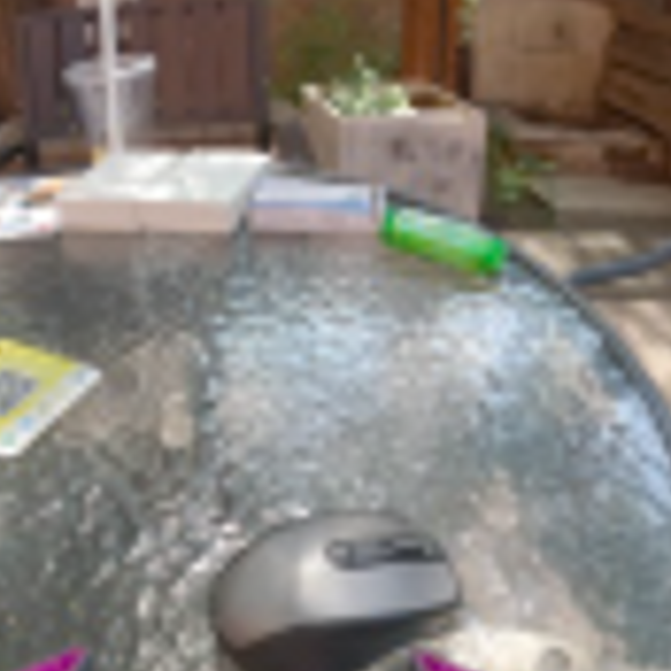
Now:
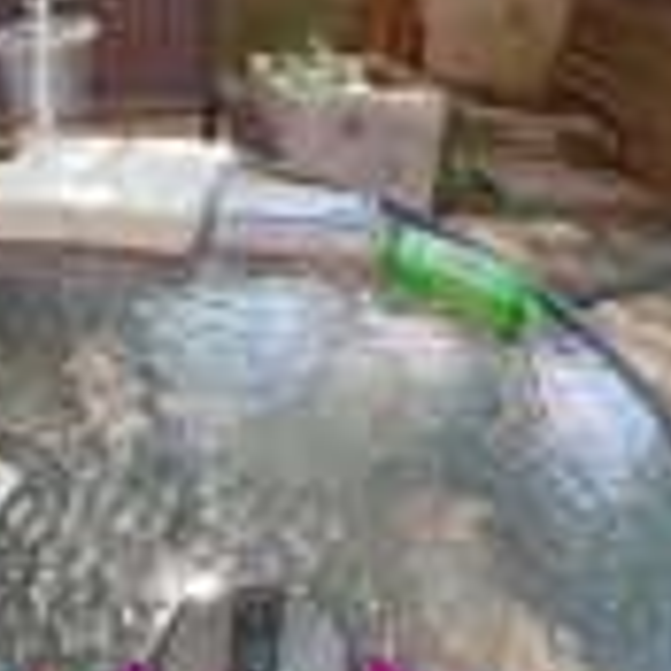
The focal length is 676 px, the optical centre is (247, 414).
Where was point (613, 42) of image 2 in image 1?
[651, 55]
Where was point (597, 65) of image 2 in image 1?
[639, 80]
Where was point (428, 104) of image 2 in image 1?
[469, 123]
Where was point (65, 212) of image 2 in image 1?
[134, 205]
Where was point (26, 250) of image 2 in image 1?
[105, 236]
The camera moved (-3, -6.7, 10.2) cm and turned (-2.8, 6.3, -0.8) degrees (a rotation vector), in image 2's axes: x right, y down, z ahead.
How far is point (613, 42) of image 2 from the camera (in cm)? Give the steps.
Match in image 1: (651, 55)
Lens distortion: too large to triangulate
Depth by eye ≈ 257.2 cm
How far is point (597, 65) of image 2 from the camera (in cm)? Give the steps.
Match in image 1: (639, 80)
Lens distortion: too large to triangulate
Depth by eye ≈ 274.1 cm
